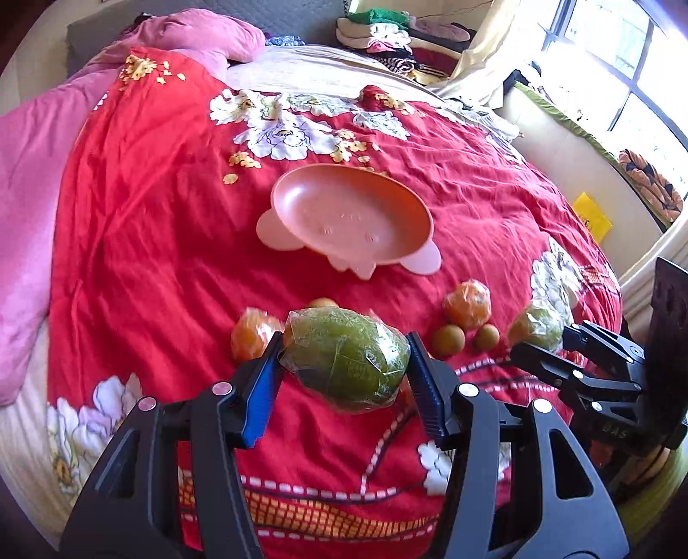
Measured from the camera, the wrapped green fruit @ [344, 354] is 9.0 cm away.
The spot at [373, 429] sits 15.7 cm from the camera.
From where the picture was taken, the spot at [202, 161] is about 27.0 cm away.
In the comparison between the spot at [455, 317] and the spot at [480, 420], the closer to the camera is the spot at [480, 420].
The depth of the spot at [538, 359] is 12.6 cm.
The depth of the spot at [512, 418] is 6.3 cm.
